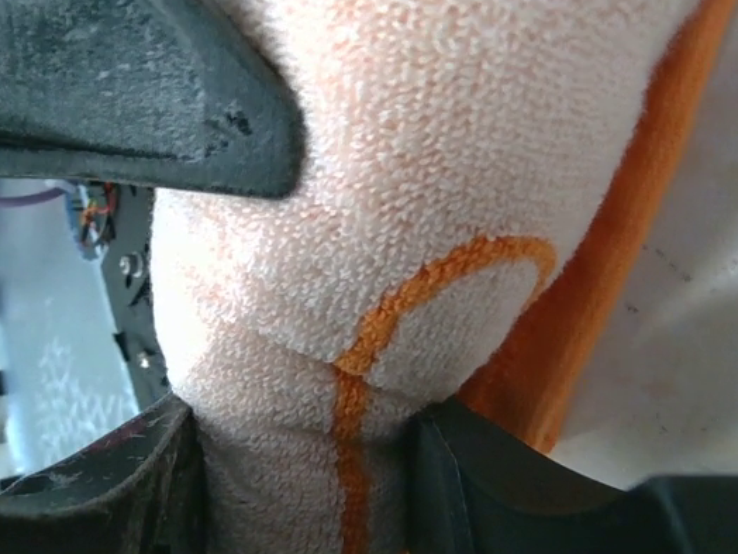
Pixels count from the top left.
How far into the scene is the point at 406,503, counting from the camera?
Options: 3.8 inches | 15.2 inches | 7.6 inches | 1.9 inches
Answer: 3.8 inches
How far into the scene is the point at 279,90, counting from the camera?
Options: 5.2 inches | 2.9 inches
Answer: 2.9 inches
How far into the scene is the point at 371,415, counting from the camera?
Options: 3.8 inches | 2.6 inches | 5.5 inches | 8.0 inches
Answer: 3.8 inches
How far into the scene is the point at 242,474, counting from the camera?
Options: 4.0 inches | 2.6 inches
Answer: 4.0 inches
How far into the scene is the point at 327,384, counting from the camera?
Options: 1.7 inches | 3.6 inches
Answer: 3.6 inches
